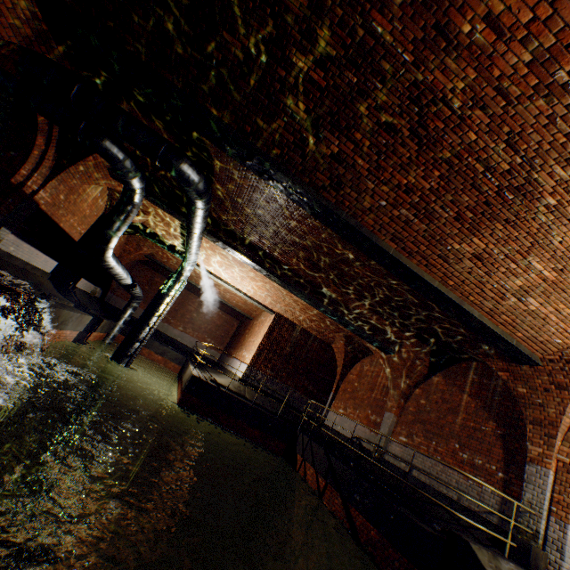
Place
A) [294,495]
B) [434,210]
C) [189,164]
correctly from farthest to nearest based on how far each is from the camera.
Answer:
[294,495], [189,164], [434,210]

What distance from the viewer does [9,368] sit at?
8.10 m

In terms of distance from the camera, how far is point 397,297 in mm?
8109

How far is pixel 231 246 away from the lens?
32.3 ft

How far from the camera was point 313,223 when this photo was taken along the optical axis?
6645 millimetres

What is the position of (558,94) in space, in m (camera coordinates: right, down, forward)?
(2.77, -1.92, 2.88)

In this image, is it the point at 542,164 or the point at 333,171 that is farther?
the point at 333,171

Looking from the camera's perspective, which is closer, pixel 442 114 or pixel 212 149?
pixel 442 114

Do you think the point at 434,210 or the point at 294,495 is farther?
the point at 294,495

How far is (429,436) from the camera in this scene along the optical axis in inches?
370

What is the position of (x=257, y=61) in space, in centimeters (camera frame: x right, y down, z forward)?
(-39, -318, 404)

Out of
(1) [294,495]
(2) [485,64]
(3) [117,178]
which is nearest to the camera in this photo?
(2) [485,64]

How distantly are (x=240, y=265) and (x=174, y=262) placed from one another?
721 cm

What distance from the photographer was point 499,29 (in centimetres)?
269

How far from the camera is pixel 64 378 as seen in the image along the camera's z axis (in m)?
13.8

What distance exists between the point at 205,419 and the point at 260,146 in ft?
33.1

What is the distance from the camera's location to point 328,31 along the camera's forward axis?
3.40 m

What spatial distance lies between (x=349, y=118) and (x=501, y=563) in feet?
26.4

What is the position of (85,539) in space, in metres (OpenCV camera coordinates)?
(-5.63, 7.17, 8.03)

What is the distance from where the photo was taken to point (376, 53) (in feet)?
11.1

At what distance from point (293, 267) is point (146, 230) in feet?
27.0

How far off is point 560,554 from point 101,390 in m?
14.5

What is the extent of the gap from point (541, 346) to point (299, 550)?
8616 millimetres
